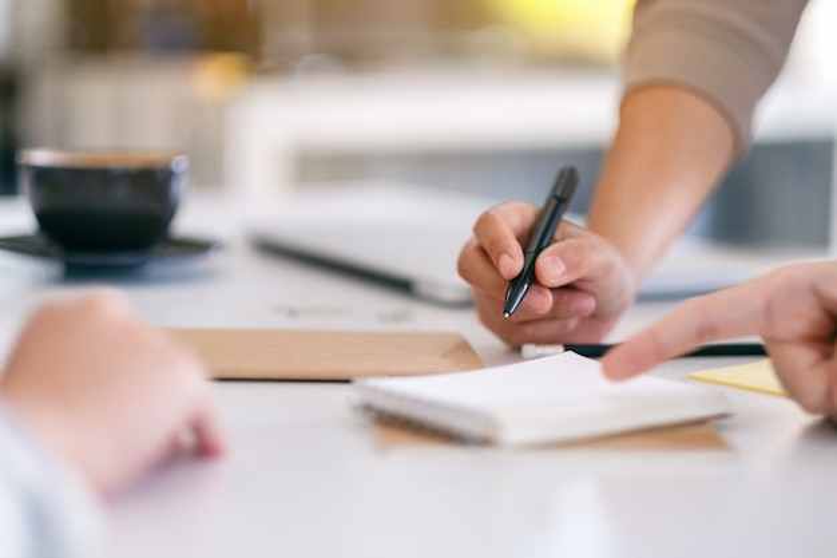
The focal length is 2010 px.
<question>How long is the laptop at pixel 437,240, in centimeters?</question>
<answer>33.7 cm.</answer>
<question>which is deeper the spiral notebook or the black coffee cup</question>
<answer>The black coffee cup.</answer>
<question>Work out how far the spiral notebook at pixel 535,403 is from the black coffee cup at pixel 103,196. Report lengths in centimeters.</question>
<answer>46.1 cm.</answer>
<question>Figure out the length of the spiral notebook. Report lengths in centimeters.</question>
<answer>14.8 cm.</answer>
